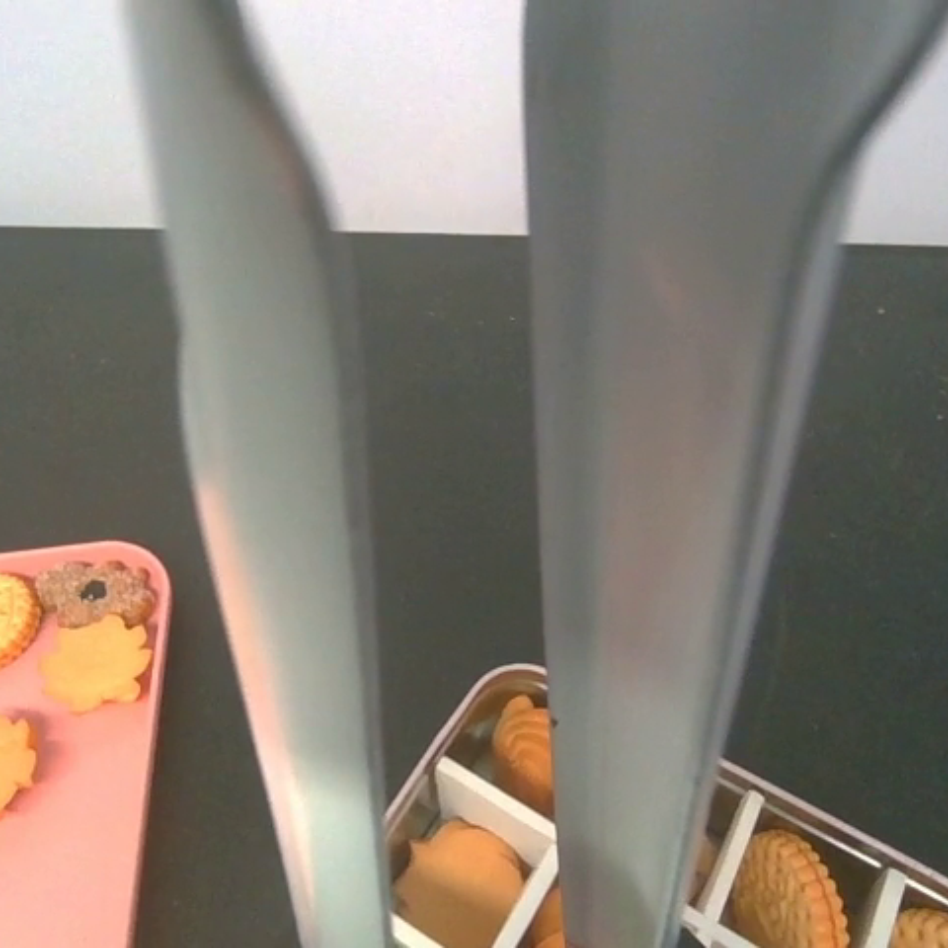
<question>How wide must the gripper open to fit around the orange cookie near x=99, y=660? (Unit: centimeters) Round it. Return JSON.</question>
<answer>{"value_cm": 4}</answer>
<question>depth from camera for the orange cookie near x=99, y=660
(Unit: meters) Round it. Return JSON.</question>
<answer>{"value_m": 0.33}</answer>
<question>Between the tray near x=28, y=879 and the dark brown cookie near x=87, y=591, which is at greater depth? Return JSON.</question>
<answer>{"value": "dark brown cookie"}</answer>
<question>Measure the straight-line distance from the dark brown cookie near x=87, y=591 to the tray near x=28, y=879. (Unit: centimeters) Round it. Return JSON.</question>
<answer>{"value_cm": 12}</answer>
